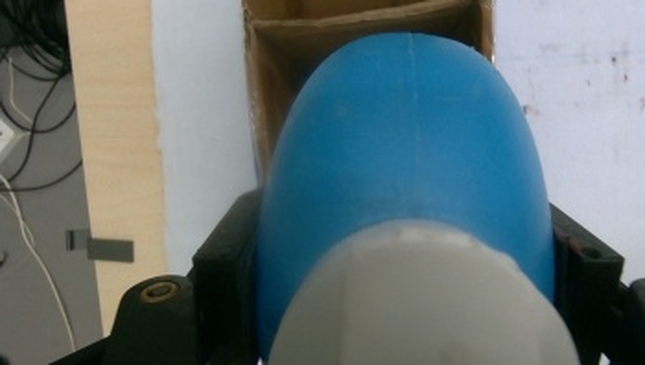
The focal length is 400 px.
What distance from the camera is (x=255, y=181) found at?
35.5 centimetres

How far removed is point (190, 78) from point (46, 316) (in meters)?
1.144

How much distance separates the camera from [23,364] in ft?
3.936

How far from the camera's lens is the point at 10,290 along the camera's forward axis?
1.158m

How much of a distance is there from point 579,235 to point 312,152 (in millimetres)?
57

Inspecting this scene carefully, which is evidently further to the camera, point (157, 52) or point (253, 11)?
point (157, 52)

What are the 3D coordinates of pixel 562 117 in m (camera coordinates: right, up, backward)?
(0.197, 0.053, -0.314)

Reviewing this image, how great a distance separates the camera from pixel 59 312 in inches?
45.34

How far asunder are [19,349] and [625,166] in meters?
1.505

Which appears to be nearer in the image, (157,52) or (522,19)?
(522,19)

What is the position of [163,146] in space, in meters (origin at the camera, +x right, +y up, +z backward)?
(-0.139, 0.031, -0.360)

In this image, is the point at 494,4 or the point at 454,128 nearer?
the point at 454,128

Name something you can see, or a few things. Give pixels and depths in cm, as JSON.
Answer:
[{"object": "bottle", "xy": [410, 152], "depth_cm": 7.2}, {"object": "white cap", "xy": [419, 327], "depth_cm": 5.1}]

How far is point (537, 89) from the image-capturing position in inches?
12.36

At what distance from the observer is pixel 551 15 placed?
1.004 feet

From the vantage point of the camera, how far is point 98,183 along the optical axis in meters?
0.383

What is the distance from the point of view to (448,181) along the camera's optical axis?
0.069m

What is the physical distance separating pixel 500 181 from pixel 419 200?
1.7 centimetres
